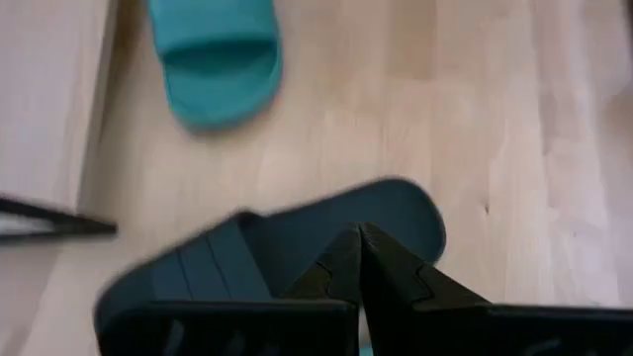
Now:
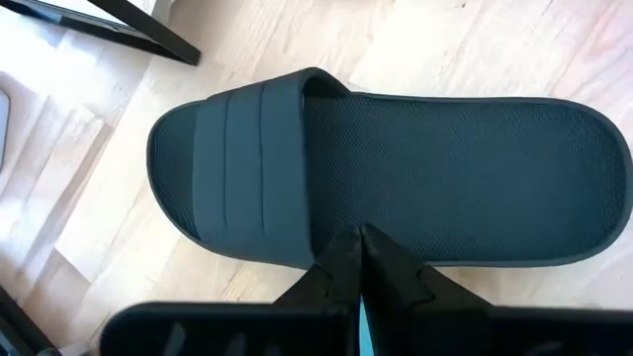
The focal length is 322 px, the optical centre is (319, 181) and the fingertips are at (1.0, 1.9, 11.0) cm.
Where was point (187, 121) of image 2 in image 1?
[144, 280]
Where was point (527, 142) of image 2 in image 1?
[380, 205]
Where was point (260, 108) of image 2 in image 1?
[211, 249]
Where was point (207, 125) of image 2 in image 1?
[164, 275]
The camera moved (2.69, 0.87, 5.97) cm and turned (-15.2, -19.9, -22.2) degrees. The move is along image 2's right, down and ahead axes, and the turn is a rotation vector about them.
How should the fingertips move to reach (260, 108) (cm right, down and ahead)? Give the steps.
In image 1: (211, 249)
Lens distortion: small
With the camera's turn undone = (211, 249) rotated by (15.2, 19.9, 22.2) degrees = (325, 140)
Parallax in x = 325 - 260 = 65 px
Pixels from centre = 325 - 319 = 6 px
Depth = (focal length * move right - pixels from centre * move ahead) / parallax = (322 * 2.69 - 6 * 5.97) / 65 = (866.18 - 35.82) / 65 = 830.36 / 65 = 12.8 cm
Right of the camera = (x - centre x) * depth / focal length = (260 - 319) * 12.8 / 322 = -2.3 cm
Down from the camera = (y - centre y) * depth / focal length = (108 - 181) * 12.8 / 322 = -2.9 cm
Offset = (right, down, depth) - fingertips = (-2.3, -2.9, 12.8) - (1.0, 1.9, 11.0) = (-3.3, -4.8, 1.8) cm
Between the fingers? no
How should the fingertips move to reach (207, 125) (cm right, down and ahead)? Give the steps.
In image 1: (164, 275)
Lens distortion: small
With the camera's turn undone = (164, 275) rotated by (15.2, 19.9, 22.2) degrees = (281, 146)
Parallax in x = 281 - 207 = 74 px
Pixels from centre = 281 - 319 = -38 px
Depth = (focal length * move right - pixels from centre * move ahead) / parallax = (322 * 2.69 - (-38) * 5.97) / 74 = (866.18 - (-226.86)) / 74 = 1093.04 / 74 = 14.8 cm
Right of the camera = (x - centre x) * depth / focal length = (207 - 319) * 14.8 / 322 = -5.1 cm
Down from the camera = (y - centre y) * depth / focal length = (125 - 181) * 14.8 / 322 = -2.6 cm
Offset = (right, down, depth) - fingertips = (-5.1, -2.6, 14.8) - (1.0, 1.9, 11.0) = (-6.1, -4.5, 3.8) cm
Between the fingers? no
